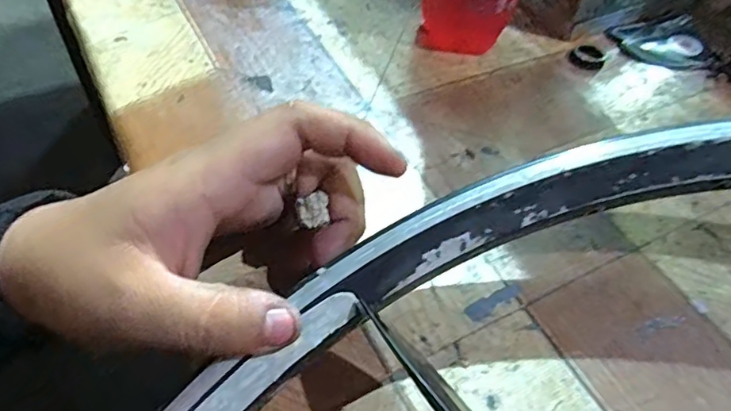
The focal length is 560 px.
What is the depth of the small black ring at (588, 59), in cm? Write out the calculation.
Endpoints: (567, 58), (604, 58)
Actual size: about 2.3 cm
Size in pixels = 604 - 567 = 37 px
Distance = focal length * actual size / size in pixels = 560 * 2.3 / 37 = 34.8 cm
